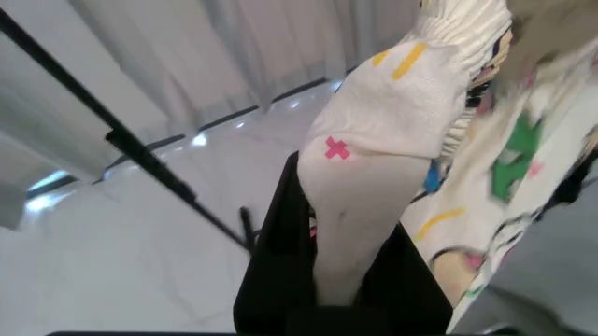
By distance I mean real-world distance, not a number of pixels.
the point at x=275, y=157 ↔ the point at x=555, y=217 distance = 1.04m.
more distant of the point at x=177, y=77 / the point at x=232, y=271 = The point at x=177, y=77.
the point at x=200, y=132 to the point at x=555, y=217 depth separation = 0.58m.
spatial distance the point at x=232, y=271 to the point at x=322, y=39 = 1.08m.
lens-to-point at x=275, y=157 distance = 1.38m.
